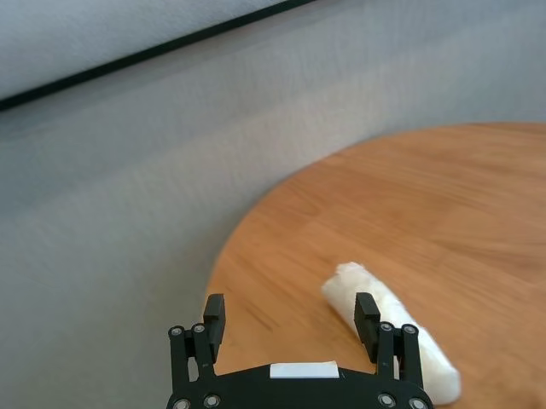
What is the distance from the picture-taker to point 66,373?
576 mm

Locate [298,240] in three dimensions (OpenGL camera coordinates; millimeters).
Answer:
(38, -42, -434)

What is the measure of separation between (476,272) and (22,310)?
60.0 centimetres

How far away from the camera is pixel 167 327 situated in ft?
2.034

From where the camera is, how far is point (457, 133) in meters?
0.536

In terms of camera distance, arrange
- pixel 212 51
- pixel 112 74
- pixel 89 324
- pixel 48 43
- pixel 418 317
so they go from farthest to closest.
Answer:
1. pixel 89 324
2. pixel 212 51
3. pixel 112 74
4. pixel 48 43
5. pixel 418 317

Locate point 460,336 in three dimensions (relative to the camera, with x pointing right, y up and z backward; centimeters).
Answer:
(16.2, -10.9, -28.0)

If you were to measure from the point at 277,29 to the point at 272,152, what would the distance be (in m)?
0.179

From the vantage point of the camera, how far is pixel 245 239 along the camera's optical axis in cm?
46.4

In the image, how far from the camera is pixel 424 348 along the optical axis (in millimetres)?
245

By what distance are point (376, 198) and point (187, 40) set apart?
315mm

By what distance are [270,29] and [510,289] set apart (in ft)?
1.367

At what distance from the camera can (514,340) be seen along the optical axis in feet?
0.873

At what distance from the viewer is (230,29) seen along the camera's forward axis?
41.2 cm

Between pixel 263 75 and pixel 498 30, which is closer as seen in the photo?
pixel 263 75

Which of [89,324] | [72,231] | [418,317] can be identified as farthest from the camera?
[89,324]

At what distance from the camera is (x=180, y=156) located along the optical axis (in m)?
0.487

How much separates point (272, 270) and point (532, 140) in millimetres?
411

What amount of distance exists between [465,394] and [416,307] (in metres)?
0.081

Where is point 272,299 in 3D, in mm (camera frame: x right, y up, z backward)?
(4, -100, -367)

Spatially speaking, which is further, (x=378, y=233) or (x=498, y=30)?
(x=498, y=30)

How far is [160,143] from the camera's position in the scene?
467mm

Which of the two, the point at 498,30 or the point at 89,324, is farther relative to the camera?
the point at 498,30
